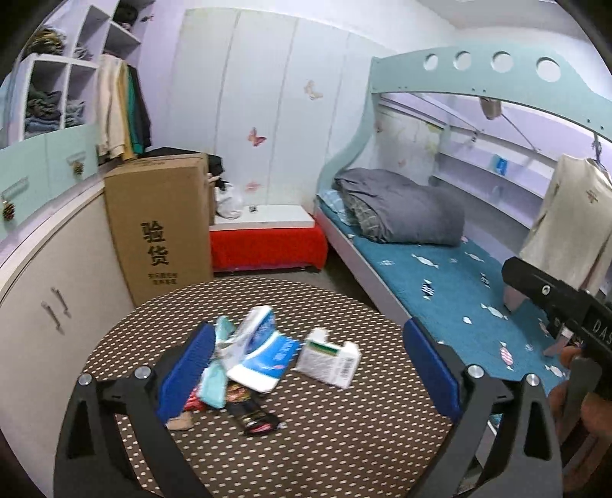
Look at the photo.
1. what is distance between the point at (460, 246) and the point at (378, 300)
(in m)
0.979 m
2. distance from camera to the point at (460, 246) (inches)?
59.5 in
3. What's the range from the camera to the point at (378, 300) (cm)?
106.8 cm
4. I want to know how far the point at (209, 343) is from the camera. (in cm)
10.3 cm
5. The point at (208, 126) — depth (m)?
1.250 m
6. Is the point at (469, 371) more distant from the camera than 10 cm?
no
